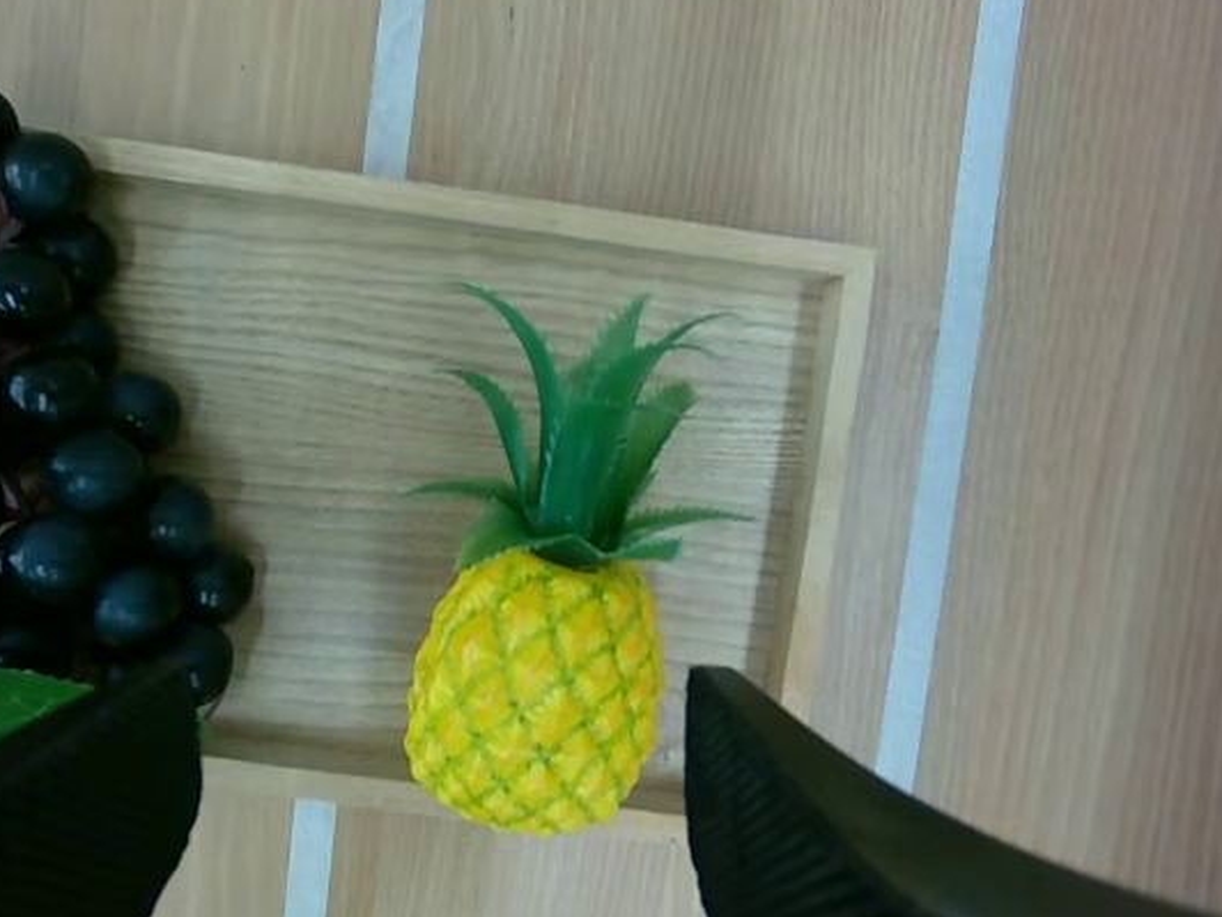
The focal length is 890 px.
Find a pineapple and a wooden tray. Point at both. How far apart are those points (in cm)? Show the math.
Pineapple: pixel (538, 672), depth ≈ 18.7 cm
Wooden tray: pixel (288, 293), depth ≈ 23.7 cm
Gap across the image ≈ 11.1 cm
Depth gap = 23.7 - 18.7 = 5.0 cm
Total distance = sqrt(gap across the image^2 + depth gap^2) = sqrt(11.1^2 + 5.0^2) = 12.2 cm
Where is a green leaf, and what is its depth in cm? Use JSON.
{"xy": [1, 702], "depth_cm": 18.4}
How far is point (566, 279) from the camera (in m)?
0.238
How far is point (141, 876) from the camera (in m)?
0.099
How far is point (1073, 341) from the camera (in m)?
0.249
